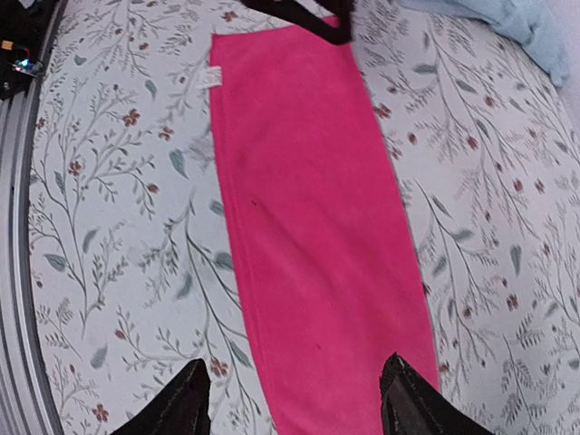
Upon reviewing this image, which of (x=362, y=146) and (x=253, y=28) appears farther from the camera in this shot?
(x=253, y=28)

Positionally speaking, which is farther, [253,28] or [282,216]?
[253,28]

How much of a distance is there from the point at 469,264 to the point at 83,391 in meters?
0.383

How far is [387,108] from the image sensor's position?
28.5 cm

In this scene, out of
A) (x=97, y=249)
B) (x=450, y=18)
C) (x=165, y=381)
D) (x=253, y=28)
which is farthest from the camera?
(x=450, y=18)

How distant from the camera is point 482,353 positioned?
0.781ft

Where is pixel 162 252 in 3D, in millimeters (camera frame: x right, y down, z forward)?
(-108, 31, 244)

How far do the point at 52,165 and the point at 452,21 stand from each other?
524 millimetres

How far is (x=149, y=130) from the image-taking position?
0.876ft

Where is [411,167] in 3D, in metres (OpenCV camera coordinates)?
(0.113, -0.045, 0.273)

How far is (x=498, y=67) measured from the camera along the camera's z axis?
31.5cm

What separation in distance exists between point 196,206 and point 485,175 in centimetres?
28.6

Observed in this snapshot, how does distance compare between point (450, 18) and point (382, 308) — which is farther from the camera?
point (450, 18)

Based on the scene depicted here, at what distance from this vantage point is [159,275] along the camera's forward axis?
0.786ft

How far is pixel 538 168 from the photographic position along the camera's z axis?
0.937 feet

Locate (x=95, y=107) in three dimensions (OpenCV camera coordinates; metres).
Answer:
(-0.209, -0.115, 0.270)

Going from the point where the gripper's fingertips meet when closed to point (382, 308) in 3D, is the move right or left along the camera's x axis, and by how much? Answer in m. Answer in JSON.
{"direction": "right", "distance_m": 0.074}

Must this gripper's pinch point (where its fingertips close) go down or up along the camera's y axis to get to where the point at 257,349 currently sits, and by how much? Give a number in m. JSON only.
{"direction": "down", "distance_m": 0.054}

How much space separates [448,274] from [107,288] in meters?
0.305

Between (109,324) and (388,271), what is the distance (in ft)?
0.807

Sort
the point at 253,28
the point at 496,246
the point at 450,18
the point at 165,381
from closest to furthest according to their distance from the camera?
the point at 165,381 → the point at 496,246 → the point at 253,28 → the point at 450,18

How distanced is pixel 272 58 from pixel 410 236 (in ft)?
0.722

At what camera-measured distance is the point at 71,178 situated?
0.253 meters

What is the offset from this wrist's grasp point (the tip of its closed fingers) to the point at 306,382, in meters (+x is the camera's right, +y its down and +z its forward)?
(0.011, 0.083, 0.131)

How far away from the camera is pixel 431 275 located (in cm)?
25.2

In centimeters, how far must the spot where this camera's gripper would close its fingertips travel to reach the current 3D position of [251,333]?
14.9

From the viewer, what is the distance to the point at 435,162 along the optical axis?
27.6 cm
